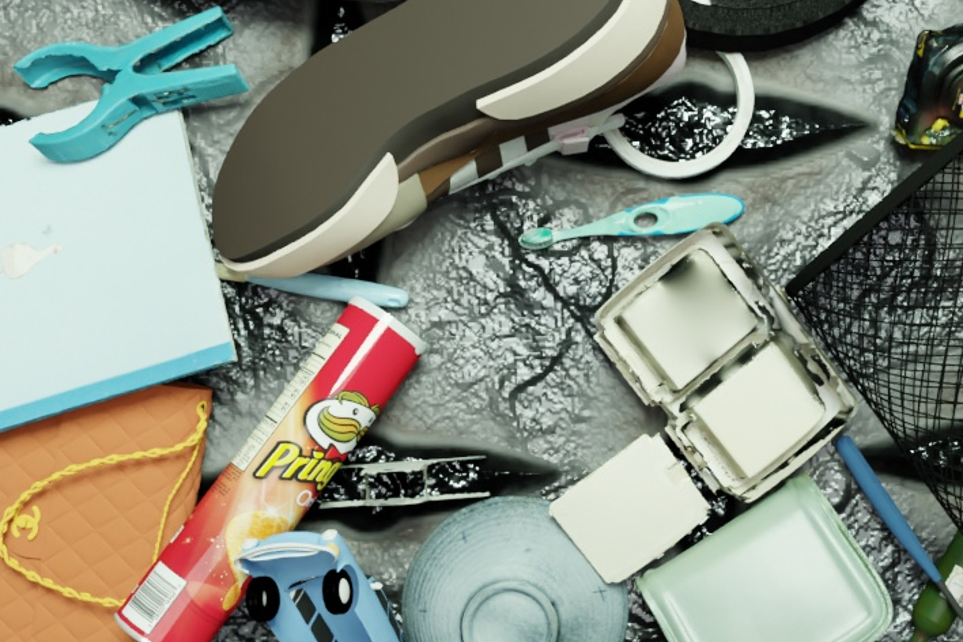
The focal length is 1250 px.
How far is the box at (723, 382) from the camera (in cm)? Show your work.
Opposite edges: (551, 515), (800, 323)
Physical size ≈ 18.3 cm
Apparent size = √((800 − 551)² + (515 − 323)²) = 314 px
Depth = focal length × physical size / apparent size = 1250 × 18.3 / 314 = 72.9 cm
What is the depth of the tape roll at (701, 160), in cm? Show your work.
Opposite edges: (615, 153), (750, 71)
Physical size ≈ 9.3 cm
Apparent size = √((750 − 615)² + (153 − 71)²) = 158 px
Depth = focal length × physical size / apparent size = 1250 × 9.3 / 158 = 73.6 cm
